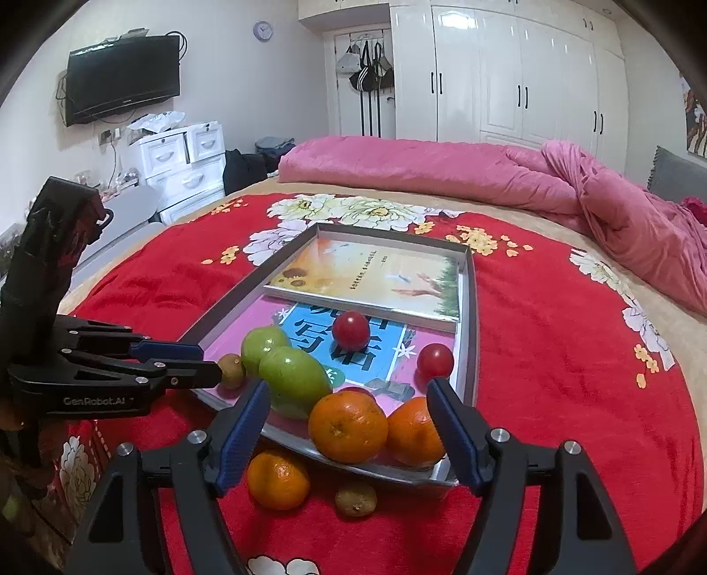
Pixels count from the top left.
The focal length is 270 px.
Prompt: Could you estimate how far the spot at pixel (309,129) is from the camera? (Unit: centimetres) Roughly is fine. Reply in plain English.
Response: 254 cm from the camera.

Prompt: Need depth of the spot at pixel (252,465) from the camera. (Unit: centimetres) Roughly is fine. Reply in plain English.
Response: 13 cm or so.

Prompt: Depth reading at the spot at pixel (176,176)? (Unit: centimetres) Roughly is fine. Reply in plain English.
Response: 107 cm from the camera.

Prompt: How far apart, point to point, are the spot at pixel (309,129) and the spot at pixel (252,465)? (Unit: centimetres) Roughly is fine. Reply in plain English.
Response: Best guess: 324 cm.

